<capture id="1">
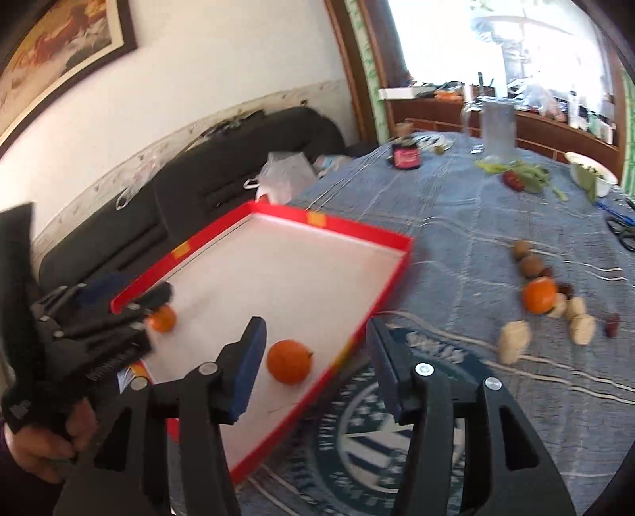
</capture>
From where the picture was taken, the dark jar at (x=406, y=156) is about 40.6 centimetres away.
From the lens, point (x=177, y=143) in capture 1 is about 99.4 centimetres away.
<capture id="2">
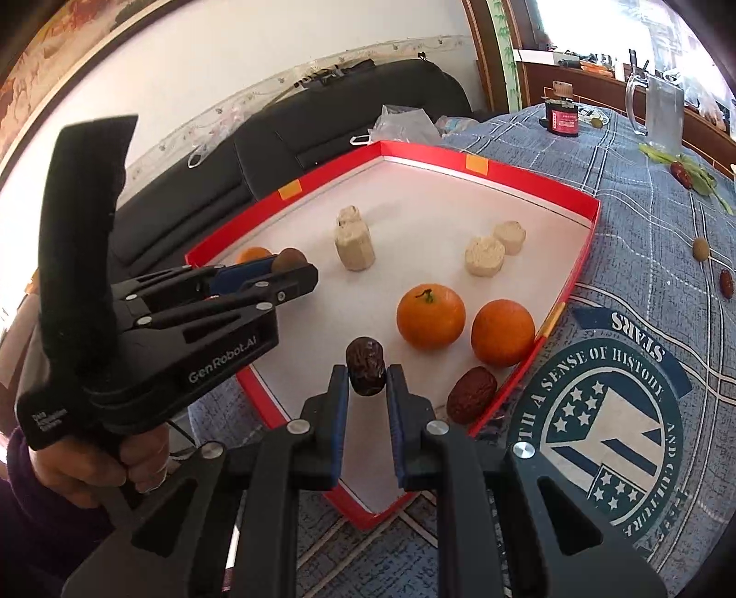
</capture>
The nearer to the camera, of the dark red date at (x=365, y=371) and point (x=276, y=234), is the dark red date at (x=365, y=371).
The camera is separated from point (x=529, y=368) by 12.4 centimetres.
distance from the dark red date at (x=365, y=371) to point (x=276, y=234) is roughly 18.3 centimetres
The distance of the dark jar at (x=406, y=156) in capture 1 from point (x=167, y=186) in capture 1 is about 93.3 centimetres.
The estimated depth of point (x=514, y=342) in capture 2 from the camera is 11.0 centimetres.
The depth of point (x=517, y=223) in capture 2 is 17.1 centimetres.
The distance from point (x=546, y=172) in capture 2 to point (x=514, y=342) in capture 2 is 24.6 centimetres.
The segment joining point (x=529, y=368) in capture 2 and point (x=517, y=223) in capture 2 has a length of 10.2 centimetres.
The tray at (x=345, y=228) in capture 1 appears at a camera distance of 27.5 centimetres.
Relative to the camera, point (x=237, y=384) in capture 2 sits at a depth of 15.7 centimetres.
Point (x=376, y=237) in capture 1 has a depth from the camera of 25.2 centimetres.
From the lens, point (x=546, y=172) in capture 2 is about 23.8 centimetres away.
